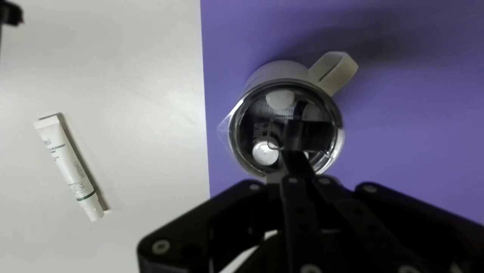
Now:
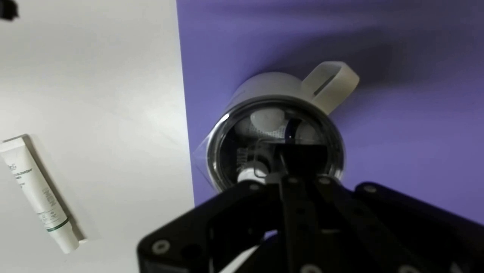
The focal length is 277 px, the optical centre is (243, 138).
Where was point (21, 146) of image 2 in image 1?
[56, 124]
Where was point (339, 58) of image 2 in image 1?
[342, 49]
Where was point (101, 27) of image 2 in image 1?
[130, 17]
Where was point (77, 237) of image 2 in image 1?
[102, 207]
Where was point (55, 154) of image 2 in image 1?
[85, 131]
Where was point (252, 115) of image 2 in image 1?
[266, 95]
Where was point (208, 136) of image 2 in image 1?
[230, 113]
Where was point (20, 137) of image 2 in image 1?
[55, 115]
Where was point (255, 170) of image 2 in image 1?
[269, 142]
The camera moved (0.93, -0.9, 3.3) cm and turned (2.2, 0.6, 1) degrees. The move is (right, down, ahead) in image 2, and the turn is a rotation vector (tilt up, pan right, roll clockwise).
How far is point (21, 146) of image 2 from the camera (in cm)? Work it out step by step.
Match in image 1: (56, 124)
Lens distortion: small
With the camera's turn undone = (56, 124) rotated by (-2.2, -0.6, -1) degrees = (52, 138)
Parallax in x = 52 − 21 = 31 px
Pixels from centre = 52 − 243 = -191 px
Depth = (focal length × move right − pixels from centre × move ahead) / parallax = (277 × 0.93 − (-191) × 3.3) / 31 = (257.61 − (-630.3)) / 31 = 887.91 / 31 = 28.6 cm
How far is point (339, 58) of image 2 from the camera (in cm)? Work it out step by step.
Match in image 1: (342, 49)
Lens distortion: small
With the camera's turn undone = (342, 49) rotated by (-2.2, -0.6, -1) degrees = (336, 59)
Parallax in x = 336 − 339 = -3 px, too small to triangulate
Depth ≈ 23.7 cm
